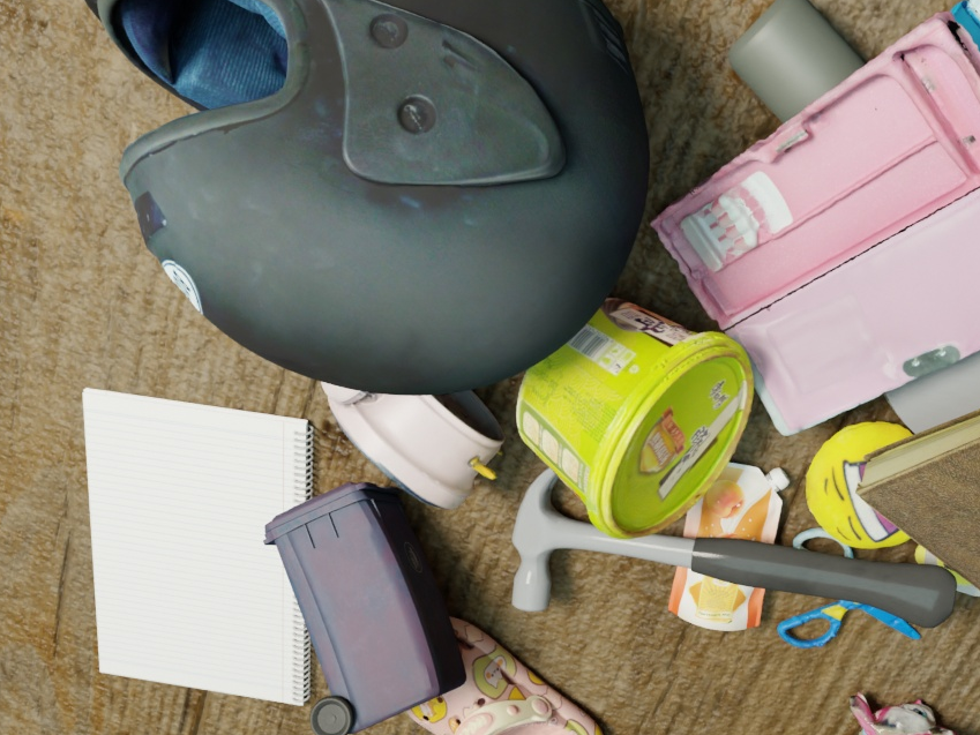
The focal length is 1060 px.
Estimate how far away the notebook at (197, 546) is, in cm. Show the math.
Edges: (195, 403), (195, 688)
Actual size parallel to the image plane ≈ 22.2 cm
Size in pixels = 688 - 403 = 285 px
Depth = focal length × actual size / size in pixels = 1060 × 22.2 / 285 = 82.6 cm
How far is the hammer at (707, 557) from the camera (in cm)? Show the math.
Edges: (519, 562), (953, 579)
Actual size parallel to the image plane ≈ 30.5 cm
Size in pixels = √((953 - 519)² + (579 - 562)²) = 434 px
Depth = focal length × actual size / size in pixels = 1060 × 30.5 / 434 = 74.5 cm
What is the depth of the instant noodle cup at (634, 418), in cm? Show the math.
Edges: (564, 484), (729, 336)
Actual size parallel to the image plane ≈ 14.3 cm
Size in pixels = √((729 - 564)² + (484 - 336)²) = 222 px
Depth = focal length × actual size / size in pixels = 1060 × 14.3 / 222 = 68.3 cm
